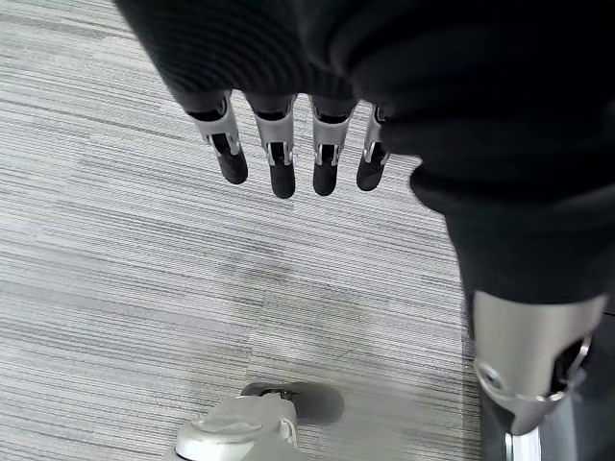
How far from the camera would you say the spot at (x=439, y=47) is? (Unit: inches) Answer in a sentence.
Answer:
Along the camera's viewing axis, the spot at (x=439, y=47) is 1.9 in out.
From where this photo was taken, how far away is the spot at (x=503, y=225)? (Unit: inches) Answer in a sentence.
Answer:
The estimated depth of the spot at (x=503, y=225) from the camera is 2.2 in.
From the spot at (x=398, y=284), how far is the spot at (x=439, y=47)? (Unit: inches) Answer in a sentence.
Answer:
The segment joining the spot at (x=398, y=284) and the spot at (x=439, y=47) has a length of 23.6 in.
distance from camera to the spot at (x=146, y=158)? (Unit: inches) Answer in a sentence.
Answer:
The distance from the camera to the spot at (x=146, y=158) comes out to 24.5 in.
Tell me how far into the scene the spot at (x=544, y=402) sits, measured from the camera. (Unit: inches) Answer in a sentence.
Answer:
The distance from the camera to the spot at (x=544, y=402) is 2.7 in.
